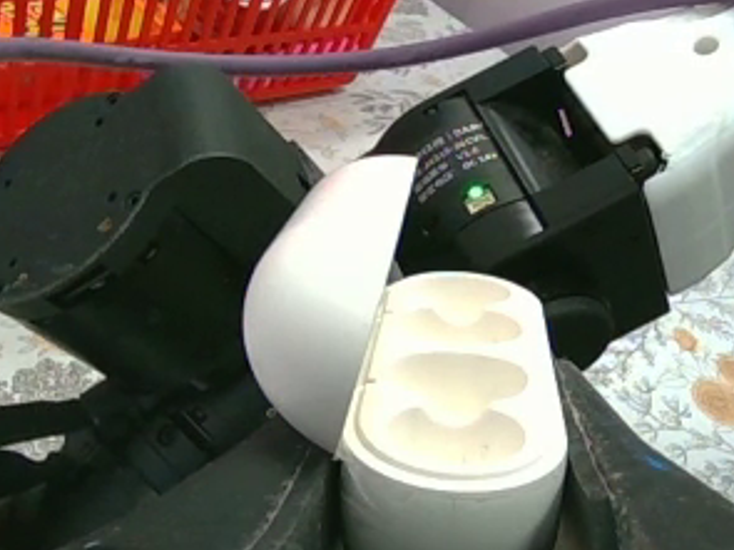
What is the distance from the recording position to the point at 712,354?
0.656 meters

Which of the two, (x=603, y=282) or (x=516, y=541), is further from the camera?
(x=603, y=282)

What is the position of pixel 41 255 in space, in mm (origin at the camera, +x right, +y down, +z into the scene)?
(-68, -4, 212)

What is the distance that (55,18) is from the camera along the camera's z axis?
1.797 ft

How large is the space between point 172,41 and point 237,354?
41.4 centimetres

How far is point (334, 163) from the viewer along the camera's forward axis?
68.9cm

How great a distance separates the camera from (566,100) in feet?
0.857

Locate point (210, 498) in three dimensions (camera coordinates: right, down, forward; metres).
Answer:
(-0.014, 0.021, 0.092)

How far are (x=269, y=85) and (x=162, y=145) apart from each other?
50.3 centimetres

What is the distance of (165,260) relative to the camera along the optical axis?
21.4cm

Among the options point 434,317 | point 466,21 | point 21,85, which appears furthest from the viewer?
point 466,21

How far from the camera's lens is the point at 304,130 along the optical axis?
2.326 feet

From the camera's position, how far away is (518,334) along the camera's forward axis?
0.390ft

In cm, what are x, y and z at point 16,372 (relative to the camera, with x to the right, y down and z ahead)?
(-16.5, 4.6, 48.2)

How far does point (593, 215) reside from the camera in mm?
234

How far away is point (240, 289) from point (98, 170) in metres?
0.042

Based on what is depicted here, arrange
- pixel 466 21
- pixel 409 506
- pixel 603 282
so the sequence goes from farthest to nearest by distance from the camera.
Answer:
1. pixel 466 21
2. pixel 603 282
3. pixel 409 506

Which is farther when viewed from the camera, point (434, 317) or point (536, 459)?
point (434, 317)

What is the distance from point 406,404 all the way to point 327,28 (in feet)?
2.030

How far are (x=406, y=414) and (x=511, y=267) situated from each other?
0.140 metres

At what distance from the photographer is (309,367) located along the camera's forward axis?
0.334 ft

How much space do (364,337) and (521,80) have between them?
0.178 m

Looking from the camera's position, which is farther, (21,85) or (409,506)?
(21,85)
